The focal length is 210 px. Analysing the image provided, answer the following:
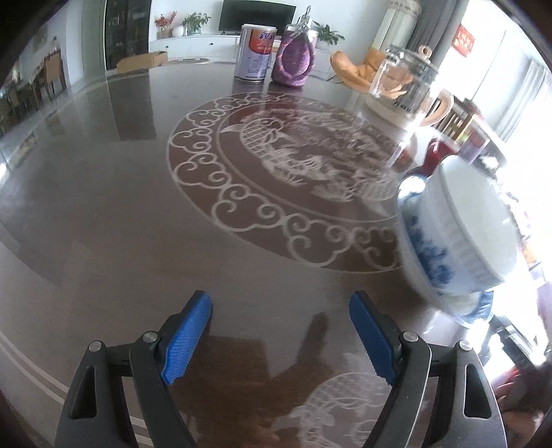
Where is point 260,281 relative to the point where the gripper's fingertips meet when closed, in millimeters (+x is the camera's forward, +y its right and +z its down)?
(7, -12, -5)

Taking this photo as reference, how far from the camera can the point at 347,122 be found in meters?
0.306

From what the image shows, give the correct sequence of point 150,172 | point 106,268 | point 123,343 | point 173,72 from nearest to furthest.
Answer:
point 123,343
point 106,268
point 150,172
point 173,72

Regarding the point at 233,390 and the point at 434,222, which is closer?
the point at 233,390

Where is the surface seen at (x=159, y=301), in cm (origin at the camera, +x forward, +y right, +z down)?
(11.5, -7.6, 4.1)

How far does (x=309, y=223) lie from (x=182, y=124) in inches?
7.73

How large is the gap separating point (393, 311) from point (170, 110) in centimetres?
35.1

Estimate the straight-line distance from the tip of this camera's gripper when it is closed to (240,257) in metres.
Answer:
0.036

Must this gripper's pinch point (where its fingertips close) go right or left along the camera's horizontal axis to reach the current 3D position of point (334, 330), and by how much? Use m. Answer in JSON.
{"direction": "right", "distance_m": 0.038}

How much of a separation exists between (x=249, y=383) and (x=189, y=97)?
36.1 centimetres

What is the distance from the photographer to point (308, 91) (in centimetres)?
35.6

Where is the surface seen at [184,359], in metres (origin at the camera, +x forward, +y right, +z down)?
(0.073, -0.041, 0.053)

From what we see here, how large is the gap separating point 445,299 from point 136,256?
225mm

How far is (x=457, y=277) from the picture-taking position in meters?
0.104

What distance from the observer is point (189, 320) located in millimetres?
88

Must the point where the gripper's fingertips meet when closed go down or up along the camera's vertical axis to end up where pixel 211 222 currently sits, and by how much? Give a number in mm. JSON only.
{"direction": "up", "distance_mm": 45}

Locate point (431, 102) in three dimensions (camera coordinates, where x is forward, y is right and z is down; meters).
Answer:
(0.323, 0.356, -0.312)

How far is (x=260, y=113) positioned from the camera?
25.8cm

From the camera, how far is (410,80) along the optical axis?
0.934ft

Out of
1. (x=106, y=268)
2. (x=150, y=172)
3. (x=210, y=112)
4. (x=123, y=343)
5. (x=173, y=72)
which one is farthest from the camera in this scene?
(x=173, y=72)

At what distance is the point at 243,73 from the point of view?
314 millimetres

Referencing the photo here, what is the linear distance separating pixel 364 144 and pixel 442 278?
0.232 metres

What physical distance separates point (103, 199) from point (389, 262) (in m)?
0.263

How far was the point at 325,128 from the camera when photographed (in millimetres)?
271

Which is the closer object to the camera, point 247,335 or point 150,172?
point 247,335

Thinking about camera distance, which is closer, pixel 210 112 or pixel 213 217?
pixel 213 217

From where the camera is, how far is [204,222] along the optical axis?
15.2cm
